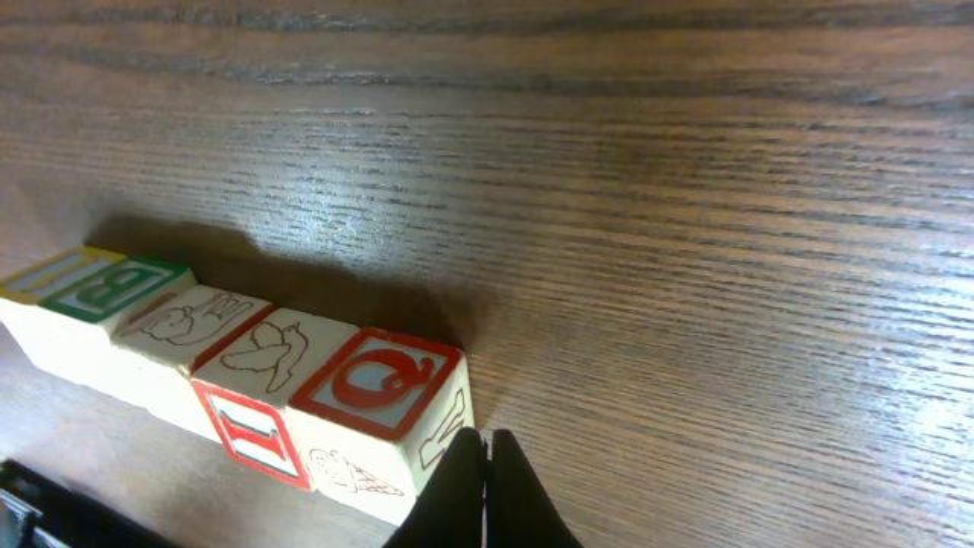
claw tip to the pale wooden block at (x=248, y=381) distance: 2 inches
